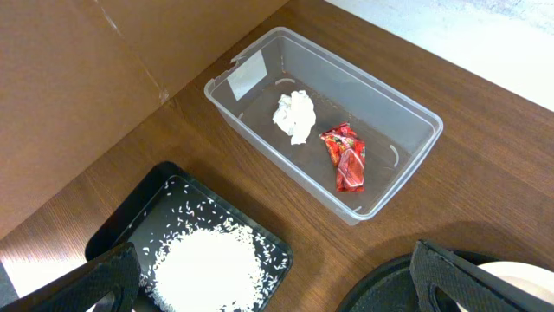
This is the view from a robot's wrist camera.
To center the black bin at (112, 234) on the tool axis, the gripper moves 0.256 m left and 0.225 m down.
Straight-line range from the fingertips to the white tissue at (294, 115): 0.403 m.
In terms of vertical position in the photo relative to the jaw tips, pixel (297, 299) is further down.
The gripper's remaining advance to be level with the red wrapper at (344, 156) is 0.321 m.
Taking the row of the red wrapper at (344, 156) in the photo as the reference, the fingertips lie below it.
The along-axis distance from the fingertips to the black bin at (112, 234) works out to 0.263 m.
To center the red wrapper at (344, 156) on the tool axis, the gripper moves 0.103 m right and 0.119 m down.
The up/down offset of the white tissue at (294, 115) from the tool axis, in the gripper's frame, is 0.077 m down.
